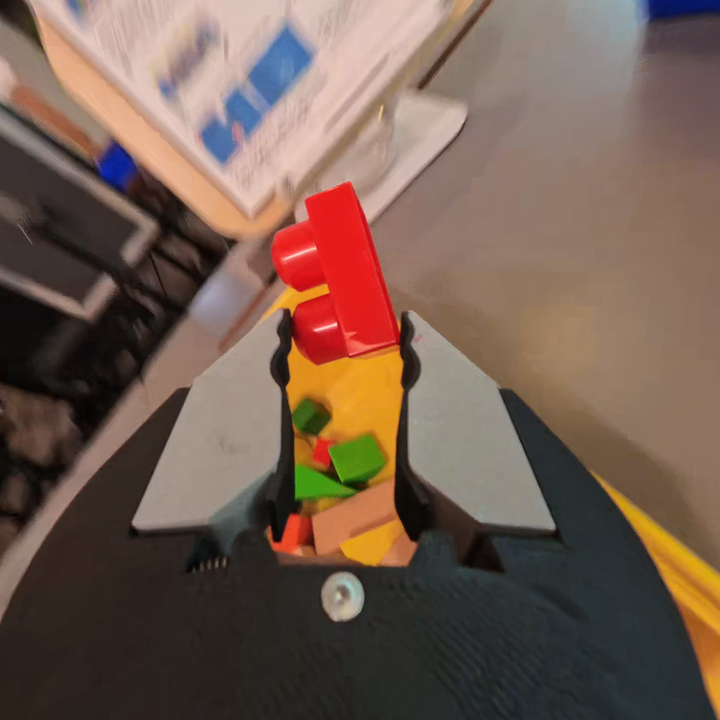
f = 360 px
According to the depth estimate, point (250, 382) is 9.5 centimeters from the camera.
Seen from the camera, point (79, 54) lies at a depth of 27.4 centimeters.
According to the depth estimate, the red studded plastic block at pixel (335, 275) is 12.6 centimeters from the camera.
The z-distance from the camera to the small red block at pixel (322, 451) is 30.0 centimeters.
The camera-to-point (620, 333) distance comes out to 23.4 centimeters.
